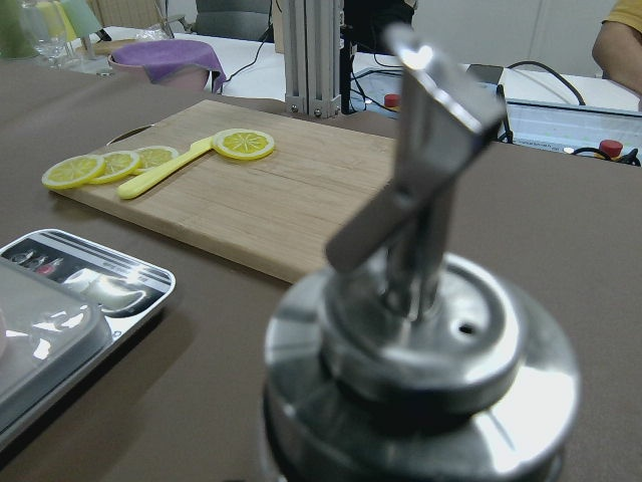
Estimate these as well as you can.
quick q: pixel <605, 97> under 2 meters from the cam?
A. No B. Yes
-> B
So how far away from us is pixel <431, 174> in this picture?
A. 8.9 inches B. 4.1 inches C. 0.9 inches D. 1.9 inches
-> B
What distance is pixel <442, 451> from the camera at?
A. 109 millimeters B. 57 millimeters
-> A
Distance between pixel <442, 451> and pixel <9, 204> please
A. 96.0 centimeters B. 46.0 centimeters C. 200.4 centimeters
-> B
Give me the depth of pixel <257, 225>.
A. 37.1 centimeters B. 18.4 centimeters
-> A
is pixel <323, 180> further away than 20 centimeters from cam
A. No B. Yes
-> B
